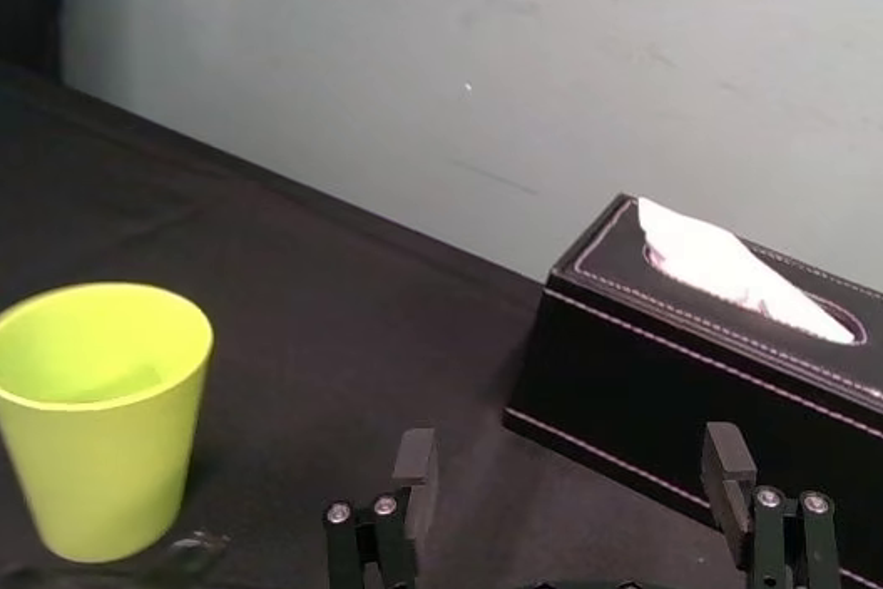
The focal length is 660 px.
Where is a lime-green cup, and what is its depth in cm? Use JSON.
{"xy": [96, 367], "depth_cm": 24.0}
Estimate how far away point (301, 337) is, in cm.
35.9
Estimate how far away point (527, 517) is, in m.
0.290
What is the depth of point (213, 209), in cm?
44.9
